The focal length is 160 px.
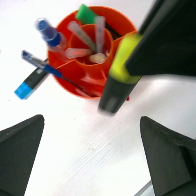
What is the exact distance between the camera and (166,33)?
0.08m

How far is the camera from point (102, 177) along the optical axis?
0.32 m

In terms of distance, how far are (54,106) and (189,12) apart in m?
0.31

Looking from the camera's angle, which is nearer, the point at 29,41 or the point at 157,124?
the point at 157,124

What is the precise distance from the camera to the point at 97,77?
27.4 cm

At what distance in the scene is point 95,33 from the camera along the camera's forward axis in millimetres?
241

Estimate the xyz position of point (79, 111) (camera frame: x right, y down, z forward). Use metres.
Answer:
(-0.040, 0.029, 0.336)

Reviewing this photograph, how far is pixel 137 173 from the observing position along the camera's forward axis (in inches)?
12.33

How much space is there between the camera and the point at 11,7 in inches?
14.77

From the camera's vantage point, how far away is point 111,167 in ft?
1.05

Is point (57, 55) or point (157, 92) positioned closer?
point (57, 55)

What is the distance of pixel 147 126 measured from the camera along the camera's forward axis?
0.414ft

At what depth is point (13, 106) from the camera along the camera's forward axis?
1.157 ft

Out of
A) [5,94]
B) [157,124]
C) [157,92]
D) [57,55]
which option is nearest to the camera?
[157,124]

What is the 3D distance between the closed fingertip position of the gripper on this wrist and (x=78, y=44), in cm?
13.6

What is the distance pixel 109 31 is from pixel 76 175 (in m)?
0.29

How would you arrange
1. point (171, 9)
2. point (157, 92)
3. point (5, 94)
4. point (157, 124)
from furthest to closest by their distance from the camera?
1. point (5, 94)
2. point (157, 92)
3. point (157, 124)
4. point (171, 9)

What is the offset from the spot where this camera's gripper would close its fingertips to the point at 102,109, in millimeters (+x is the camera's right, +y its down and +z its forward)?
(12, -7, 25)

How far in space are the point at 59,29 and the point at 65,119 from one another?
0.17 meters

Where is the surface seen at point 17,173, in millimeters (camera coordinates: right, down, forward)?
(-52, 49, 101)

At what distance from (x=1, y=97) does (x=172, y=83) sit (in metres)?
0.37

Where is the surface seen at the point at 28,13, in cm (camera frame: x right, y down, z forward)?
(-16.1, -19.7, 36.9)

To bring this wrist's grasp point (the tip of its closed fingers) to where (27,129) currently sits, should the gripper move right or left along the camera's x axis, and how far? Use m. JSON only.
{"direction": "left", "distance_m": 0.045}

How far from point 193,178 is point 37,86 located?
1.109 feet

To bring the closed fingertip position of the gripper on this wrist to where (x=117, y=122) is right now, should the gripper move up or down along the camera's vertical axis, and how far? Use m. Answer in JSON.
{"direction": "down", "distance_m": 0.031}

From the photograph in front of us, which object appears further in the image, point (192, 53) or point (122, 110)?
point (122, 110)
